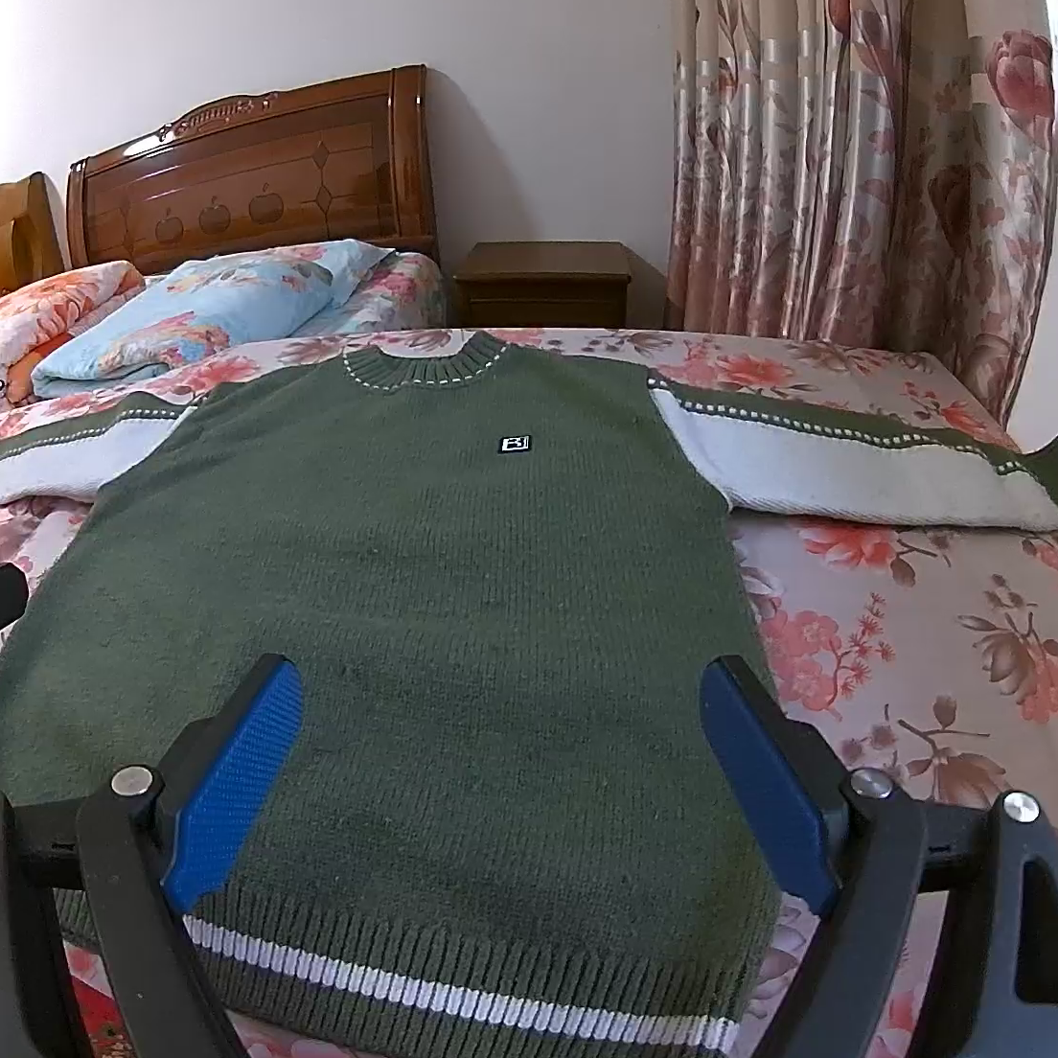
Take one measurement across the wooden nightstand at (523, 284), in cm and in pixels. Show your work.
Actual span: about 45.5 cm
Opposite edges: (456, 284), (628, 284)
Apparent span = 628 - 456 = 172 px
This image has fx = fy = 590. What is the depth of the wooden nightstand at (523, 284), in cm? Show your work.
Depth = focal length * actual span / apparent span = 590 * 45.5 / 172 = 156.1 cm
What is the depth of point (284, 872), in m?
0.175
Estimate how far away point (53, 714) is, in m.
0.224
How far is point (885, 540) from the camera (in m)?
0.303
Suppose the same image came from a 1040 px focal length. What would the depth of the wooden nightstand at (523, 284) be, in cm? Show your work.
Depth = focal length * actual span / apparent span = 1040 * 45.5 / 172 = 275.1 cm
